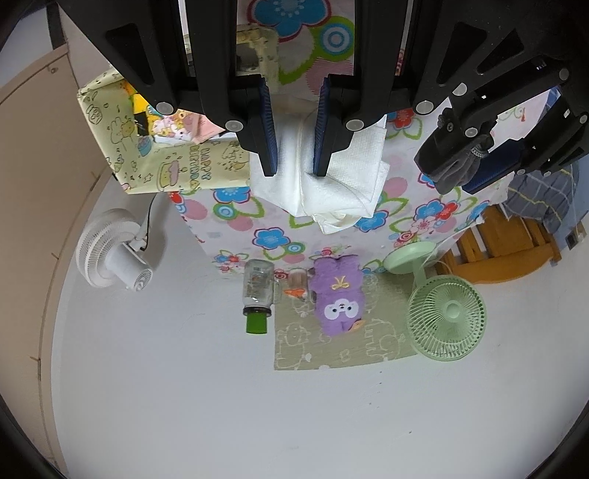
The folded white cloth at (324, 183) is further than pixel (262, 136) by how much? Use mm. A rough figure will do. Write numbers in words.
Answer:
thirty-one millimetres
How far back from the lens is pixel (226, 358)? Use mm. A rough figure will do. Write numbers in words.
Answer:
five hundred eighty-two millimetres
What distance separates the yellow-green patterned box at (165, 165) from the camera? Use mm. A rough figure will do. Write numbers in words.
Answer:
two hundred forty millimetres
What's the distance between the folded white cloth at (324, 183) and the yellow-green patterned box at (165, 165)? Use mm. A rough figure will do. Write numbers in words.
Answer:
two hundred twenty-six millimetres
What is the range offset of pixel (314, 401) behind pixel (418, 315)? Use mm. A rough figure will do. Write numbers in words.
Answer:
seventy-eight millimetres
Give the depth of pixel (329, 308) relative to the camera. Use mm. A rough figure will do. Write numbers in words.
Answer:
five hundred sixty-eight millimetres
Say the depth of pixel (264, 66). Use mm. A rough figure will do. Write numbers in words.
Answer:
one hundred twenty-nine millimetres
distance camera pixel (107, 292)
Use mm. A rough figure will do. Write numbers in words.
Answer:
six hundred seventy-three millimetres
